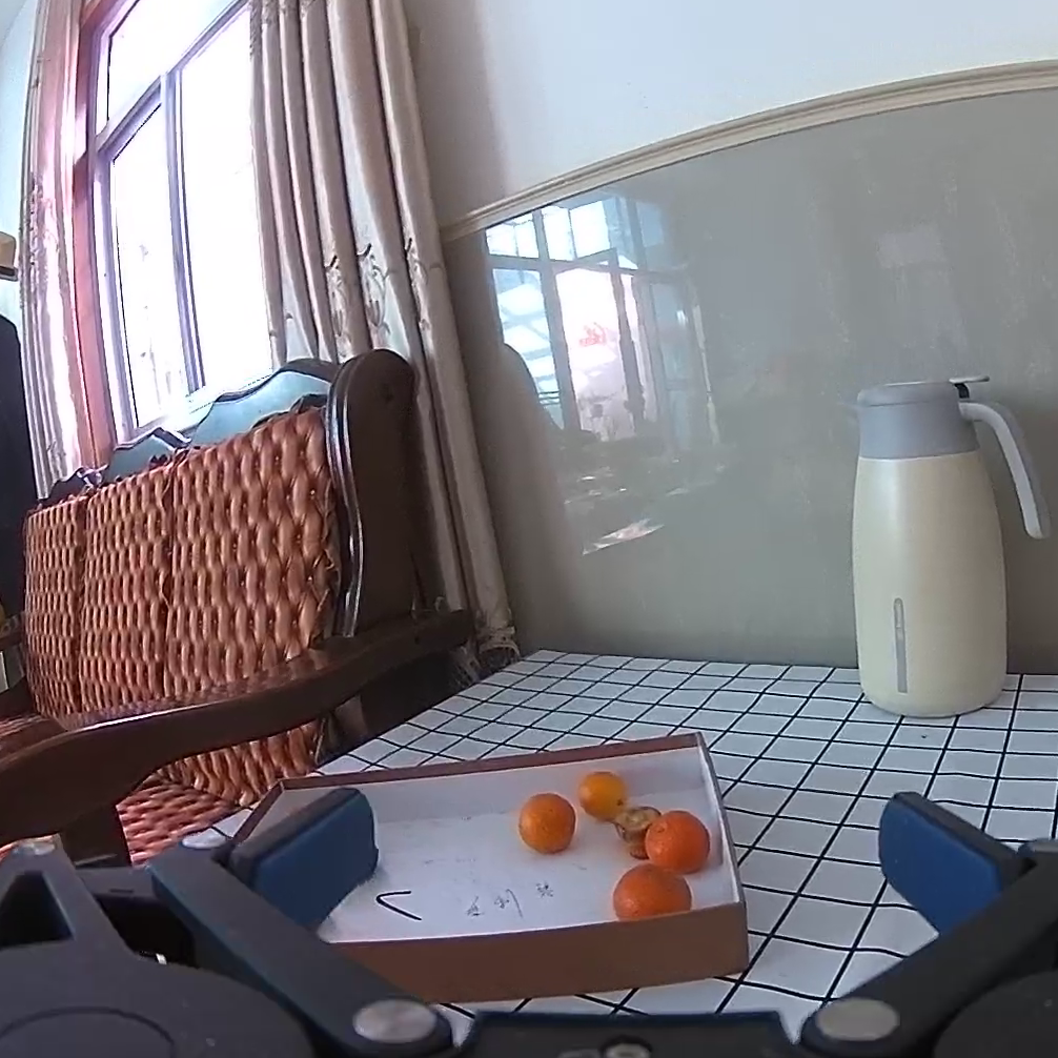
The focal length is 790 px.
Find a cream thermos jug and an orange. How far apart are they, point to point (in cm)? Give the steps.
Cream thermos jug: at (924, 517), depth ≈ 58.3 cm
Orange: at (645, 892), depth ≈ 40.3 cm
Gap in the image plane ≈ 31.7 cm
Depth gap = 58.3 - 40.3 = 18.0 cm
Straight-line distance = √(gap in the image plane² + depth gap²) = √(31.7² + 18.0²) = 36.5 cm
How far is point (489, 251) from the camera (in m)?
0.902
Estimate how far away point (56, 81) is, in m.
1.442
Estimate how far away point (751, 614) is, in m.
0.846
